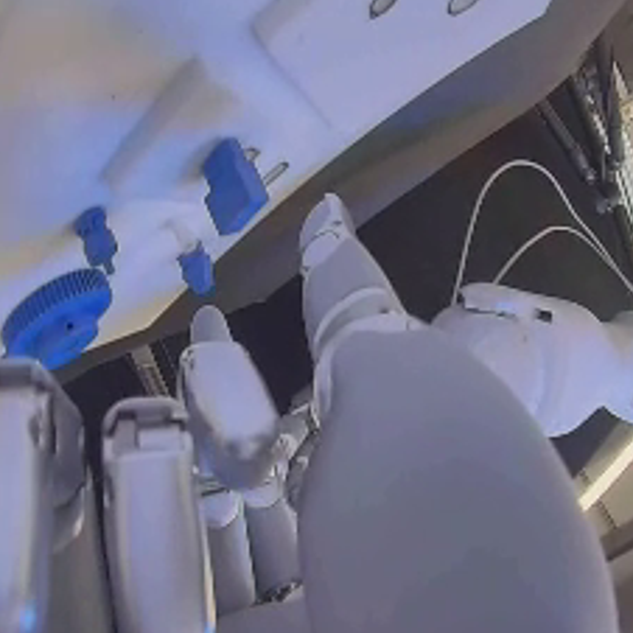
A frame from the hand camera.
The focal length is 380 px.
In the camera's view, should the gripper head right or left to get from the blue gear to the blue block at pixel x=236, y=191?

right

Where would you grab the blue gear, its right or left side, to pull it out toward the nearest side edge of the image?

left

